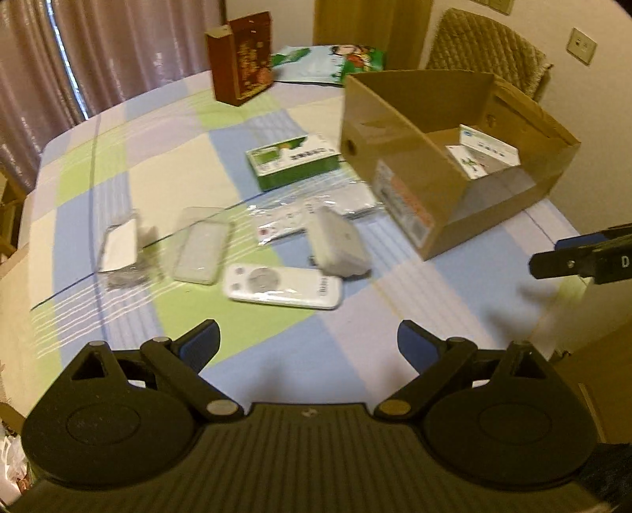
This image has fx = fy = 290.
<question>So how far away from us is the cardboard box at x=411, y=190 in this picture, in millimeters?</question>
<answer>Looks like 292 mm.</answer>
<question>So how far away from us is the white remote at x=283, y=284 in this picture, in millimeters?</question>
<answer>Looks like 282 mm.</answer>
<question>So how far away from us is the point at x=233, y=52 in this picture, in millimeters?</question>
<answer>Looks like 391 mm.</answer>
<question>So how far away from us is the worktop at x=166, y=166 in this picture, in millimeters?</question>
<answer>Looks like 393 mm.</answer>
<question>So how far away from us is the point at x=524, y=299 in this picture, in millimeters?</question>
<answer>Looks like 290 mm.</answer>
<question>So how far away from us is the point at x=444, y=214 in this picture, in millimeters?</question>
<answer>Looks like 257 mm.</answer>
